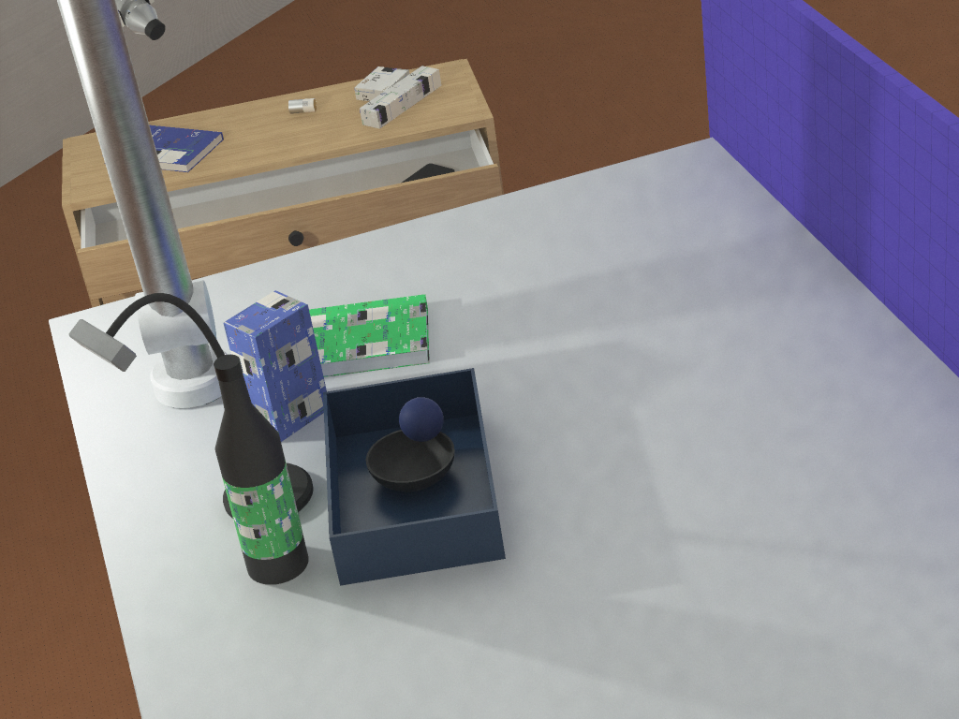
The picture puts the point at [131, 182] at a depth of 2.28 m.
Judging by eye, the bottle at [140, 18] is 2.72 m from the camera.
The camera sees the box at [279, 360] at a depth of 2.34 m.
The estimated depth of the book at [372, 335] from the camera is 2.53 m.
The camera is separated from the point at [81, 7] by 2.12 m.
The z-distance from the camera to the point at [387, 461] is 2.30 m.
